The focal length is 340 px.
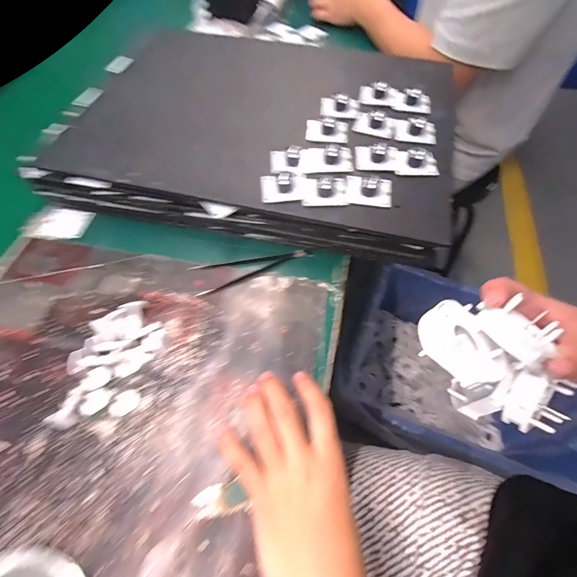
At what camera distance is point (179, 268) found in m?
0.389

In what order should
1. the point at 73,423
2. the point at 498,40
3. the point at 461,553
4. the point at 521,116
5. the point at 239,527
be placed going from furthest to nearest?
the point at 521,116 > the point at 498,40 > the point at 461,553 > the point at 73,423 > the point at 239,527

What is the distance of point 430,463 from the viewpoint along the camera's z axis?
0.451 m

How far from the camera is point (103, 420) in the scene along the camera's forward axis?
30.3 centimetres

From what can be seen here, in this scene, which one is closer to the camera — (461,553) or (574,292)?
(461,553)

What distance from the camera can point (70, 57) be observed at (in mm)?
1429

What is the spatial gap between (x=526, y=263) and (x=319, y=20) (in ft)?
3.844

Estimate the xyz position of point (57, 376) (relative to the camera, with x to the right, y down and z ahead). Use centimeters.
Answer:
(-22.4, 8.5, 32.9)

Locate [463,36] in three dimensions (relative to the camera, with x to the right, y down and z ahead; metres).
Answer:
(0.259, -0.372, 0.502)

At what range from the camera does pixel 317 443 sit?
0.883 feet

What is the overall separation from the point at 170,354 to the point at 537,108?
749 mm

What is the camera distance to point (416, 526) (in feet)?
1.284

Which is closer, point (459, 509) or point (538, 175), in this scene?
point (459, 509)

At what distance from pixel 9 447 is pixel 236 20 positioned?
0.777m

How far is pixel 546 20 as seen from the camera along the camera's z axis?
1.585ft

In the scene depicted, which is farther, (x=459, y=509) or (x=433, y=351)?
(x=459, y=509)

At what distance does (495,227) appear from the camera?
1268mm

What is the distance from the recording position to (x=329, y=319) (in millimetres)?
352

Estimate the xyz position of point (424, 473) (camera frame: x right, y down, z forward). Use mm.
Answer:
(173, 237, 434)

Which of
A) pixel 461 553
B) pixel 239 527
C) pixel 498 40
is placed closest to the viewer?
pixel 239 527

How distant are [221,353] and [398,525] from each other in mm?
292

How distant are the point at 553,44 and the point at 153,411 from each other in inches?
29.63

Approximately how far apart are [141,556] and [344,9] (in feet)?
2.916
